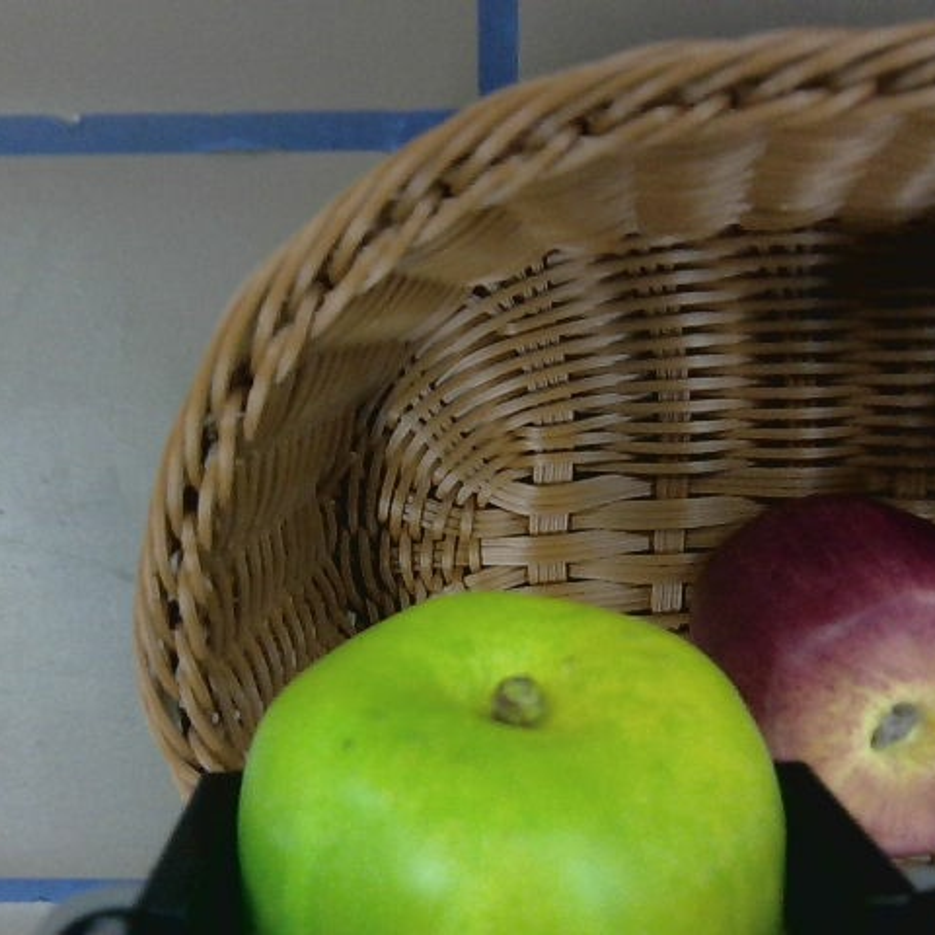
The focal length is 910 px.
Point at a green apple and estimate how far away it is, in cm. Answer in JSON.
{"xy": [521, 764], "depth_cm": 12.0}
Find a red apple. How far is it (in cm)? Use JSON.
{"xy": [885, 661], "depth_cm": 18.7}
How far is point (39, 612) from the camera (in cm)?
26.9
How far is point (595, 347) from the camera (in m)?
0.233
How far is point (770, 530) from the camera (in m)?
0.221
